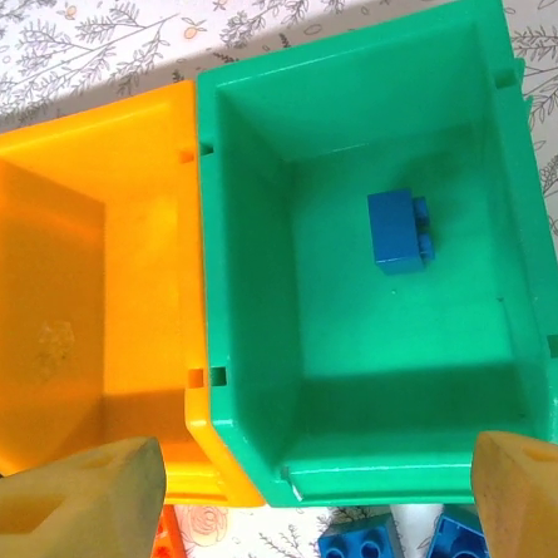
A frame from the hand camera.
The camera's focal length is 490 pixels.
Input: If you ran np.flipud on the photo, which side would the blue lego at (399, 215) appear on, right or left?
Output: Right
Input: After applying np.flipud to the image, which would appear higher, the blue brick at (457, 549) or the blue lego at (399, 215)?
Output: The blue brick
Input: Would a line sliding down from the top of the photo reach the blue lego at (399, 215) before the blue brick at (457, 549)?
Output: Yes
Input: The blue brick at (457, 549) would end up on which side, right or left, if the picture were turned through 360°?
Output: Right
